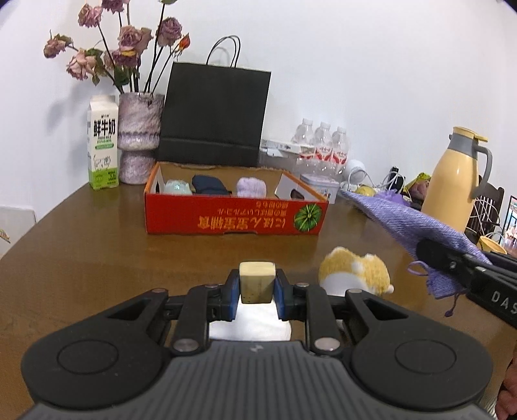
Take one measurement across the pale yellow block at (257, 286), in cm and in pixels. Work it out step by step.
Physical size ≈ 2.5 cm
Endpoints: (257, 261), (257, 303)
Size in pixels = 303 - 261 = 42 px
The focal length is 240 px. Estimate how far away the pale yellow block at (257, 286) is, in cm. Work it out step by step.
Distance from the camera = focal length × physical size / size in pixels = 240 × 2.5 / 42 = 14.3 cm
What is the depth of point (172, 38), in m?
0.398
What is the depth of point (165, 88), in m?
0.592
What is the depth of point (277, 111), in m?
0.681
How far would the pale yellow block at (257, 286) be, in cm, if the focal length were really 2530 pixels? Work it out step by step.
Distance from the camera = focal length × physical size / size in pixels = 2530 × 2.5 / 42 = 150.6 cm
